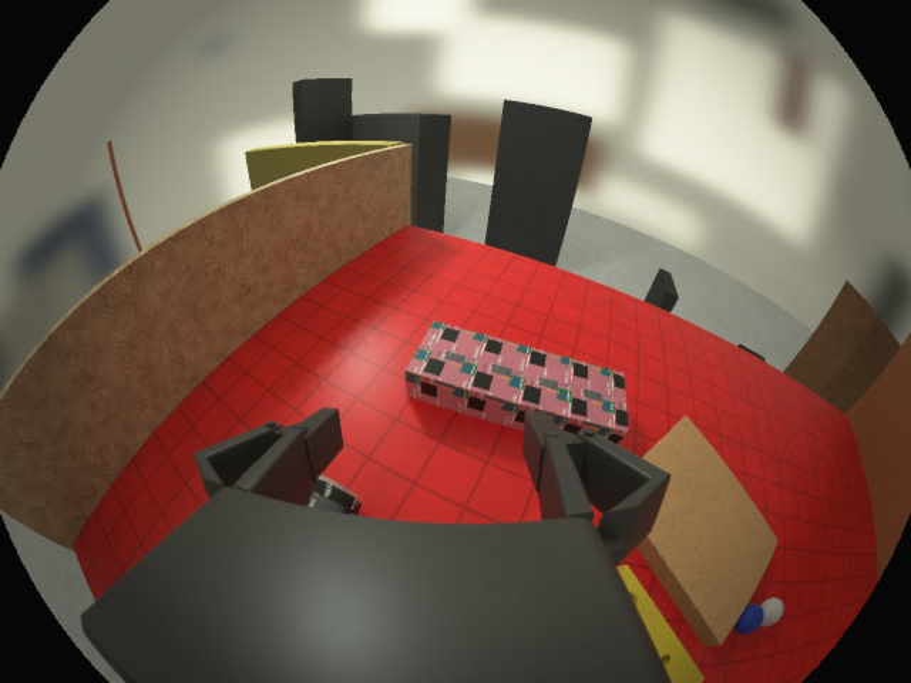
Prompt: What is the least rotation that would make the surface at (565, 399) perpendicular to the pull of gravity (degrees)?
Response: 0

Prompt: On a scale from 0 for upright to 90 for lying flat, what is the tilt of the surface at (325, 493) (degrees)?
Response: 63

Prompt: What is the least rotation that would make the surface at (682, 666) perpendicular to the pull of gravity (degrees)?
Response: 0

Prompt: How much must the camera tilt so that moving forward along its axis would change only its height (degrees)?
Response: 46

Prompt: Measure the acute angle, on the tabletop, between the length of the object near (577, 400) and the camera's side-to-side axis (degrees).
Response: 18

